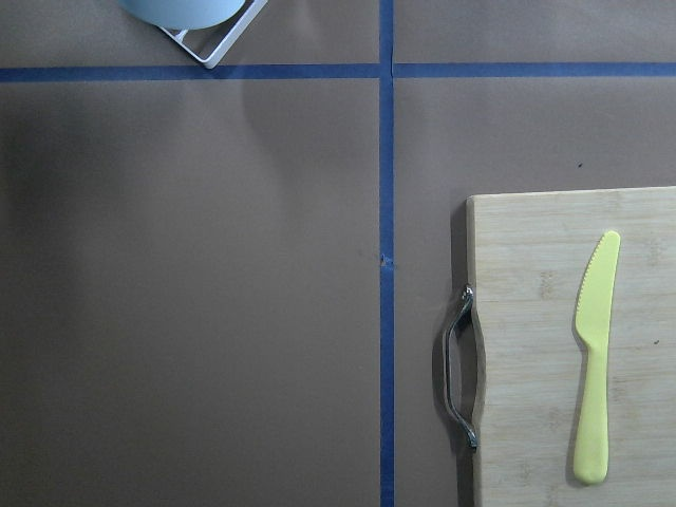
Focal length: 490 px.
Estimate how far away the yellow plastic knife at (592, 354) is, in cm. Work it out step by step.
True size ≈ 16.8 cm
Opposite edges: (586, 483), (599, 241)
Apparent size = √((599 − 586)² + (483 − 241)²) = 242 px
Distance = focal length × true size ÷ apparent size = 490 × 16.8 ÷ 242 = 34.0 cm
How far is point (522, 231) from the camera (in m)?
0.34
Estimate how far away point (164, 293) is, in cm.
35.1
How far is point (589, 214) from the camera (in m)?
0.34
